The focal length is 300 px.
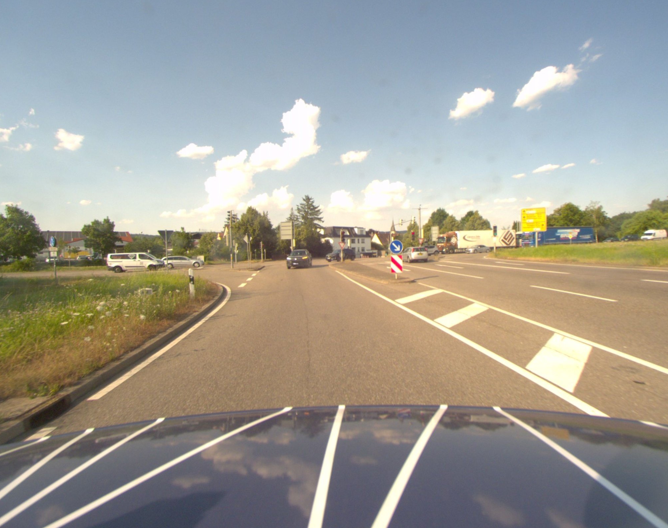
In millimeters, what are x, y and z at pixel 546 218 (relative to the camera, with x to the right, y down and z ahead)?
(22111, -4771, 30601)

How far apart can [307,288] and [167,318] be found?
269 inches

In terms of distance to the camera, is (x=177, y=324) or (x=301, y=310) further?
(x=301, y=310)

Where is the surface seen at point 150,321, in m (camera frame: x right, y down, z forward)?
(-3.80, 1.18, 6.42)

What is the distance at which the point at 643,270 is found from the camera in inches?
530

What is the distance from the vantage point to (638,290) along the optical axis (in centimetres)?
876

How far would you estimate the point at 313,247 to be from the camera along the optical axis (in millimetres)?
79593

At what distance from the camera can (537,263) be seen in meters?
21.0

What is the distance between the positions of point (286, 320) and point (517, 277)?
11.2 metres

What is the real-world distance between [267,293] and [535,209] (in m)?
31.2

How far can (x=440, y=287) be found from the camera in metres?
11.6

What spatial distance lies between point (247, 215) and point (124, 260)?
82.0 feet

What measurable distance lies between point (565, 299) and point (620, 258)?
44.0 feet

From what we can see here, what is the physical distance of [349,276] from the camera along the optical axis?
1749cm

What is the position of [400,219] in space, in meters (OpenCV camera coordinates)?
(11.20, -7.57, 50.11)

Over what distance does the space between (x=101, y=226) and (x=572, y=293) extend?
63.5 m

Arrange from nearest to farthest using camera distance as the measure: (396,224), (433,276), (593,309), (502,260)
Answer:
(593,309)
(433,276)
(502,260)
(396,224)

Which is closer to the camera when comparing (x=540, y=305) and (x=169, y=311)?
(x=169, y=311)

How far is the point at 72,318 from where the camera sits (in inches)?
250

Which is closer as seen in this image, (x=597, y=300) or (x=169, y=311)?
(x=169, y=311)

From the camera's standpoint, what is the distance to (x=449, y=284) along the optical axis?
486 inches

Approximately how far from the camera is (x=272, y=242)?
192 feet

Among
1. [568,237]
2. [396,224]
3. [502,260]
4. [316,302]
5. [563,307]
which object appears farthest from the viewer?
[568,237]
